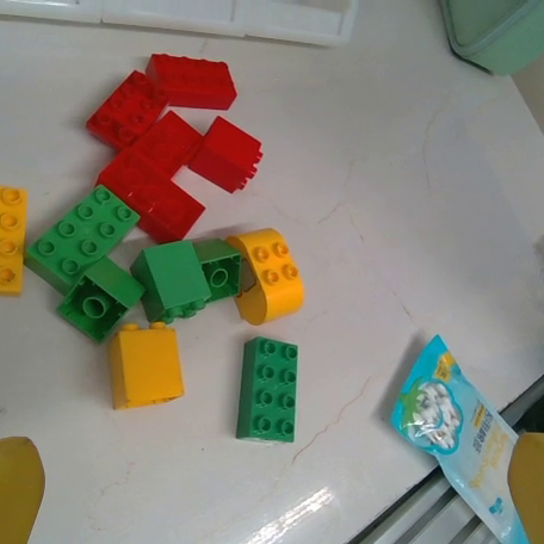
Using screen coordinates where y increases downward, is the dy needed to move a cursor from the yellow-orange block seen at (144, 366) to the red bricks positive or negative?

negative

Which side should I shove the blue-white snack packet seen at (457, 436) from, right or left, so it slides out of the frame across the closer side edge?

left

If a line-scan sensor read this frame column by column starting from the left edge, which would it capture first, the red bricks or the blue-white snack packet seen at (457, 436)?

the red bricks

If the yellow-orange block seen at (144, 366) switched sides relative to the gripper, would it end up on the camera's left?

no

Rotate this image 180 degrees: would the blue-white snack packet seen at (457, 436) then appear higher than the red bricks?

yes

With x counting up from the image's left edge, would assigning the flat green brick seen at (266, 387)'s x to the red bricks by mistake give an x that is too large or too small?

too large

